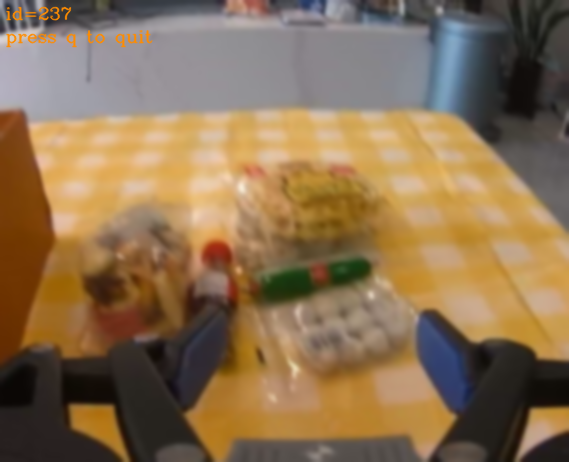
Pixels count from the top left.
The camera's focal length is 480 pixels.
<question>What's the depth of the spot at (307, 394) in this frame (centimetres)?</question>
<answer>26.1 cm.</answer>
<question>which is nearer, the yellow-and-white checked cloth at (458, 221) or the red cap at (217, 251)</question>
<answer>The red cap.</answer>
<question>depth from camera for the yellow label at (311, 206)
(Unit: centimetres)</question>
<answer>32.0 cm.</answer>
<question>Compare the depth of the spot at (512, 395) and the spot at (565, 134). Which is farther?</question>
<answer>The spot at (565, 134).</answer>
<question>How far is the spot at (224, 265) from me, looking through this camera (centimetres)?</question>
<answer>32.1 cm.</answer>
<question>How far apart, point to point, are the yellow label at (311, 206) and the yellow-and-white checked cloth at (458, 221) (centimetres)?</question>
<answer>15.5 cm.</answer>
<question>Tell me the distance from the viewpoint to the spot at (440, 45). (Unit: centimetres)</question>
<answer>139.9 cm.</answer>
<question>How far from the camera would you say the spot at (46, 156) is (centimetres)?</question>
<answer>48.9 cm.</answer>
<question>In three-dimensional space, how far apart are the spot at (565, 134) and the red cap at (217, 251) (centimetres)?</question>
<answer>163.6 cm.</answer>
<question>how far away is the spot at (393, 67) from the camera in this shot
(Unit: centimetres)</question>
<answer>154.7 cm.</answer>
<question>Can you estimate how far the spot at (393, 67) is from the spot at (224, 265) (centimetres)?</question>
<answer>141.6 cm.</answer>
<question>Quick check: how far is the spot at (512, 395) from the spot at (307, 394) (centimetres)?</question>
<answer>20.2 cm.</answer>
